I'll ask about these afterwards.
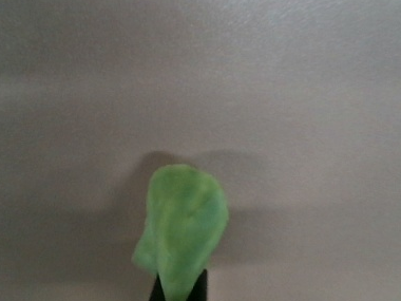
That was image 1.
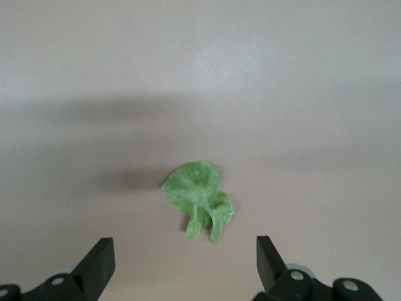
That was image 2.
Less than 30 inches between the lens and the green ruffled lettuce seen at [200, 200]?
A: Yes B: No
A
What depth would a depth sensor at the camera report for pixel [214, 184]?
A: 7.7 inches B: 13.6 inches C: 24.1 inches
B
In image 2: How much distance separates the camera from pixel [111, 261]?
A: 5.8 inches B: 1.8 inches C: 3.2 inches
A
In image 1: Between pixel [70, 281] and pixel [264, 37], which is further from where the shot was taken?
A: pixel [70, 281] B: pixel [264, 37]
A
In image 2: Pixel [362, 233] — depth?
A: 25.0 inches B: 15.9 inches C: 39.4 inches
B
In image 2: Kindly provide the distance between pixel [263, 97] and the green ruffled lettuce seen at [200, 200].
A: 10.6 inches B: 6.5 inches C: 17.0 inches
B
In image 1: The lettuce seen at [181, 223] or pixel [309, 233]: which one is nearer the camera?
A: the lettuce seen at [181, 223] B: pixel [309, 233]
A
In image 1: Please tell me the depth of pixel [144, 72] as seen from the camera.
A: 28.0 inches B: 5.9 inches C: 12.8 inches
B
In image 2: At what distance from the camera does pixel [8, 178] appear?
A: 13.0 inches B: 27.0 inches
A
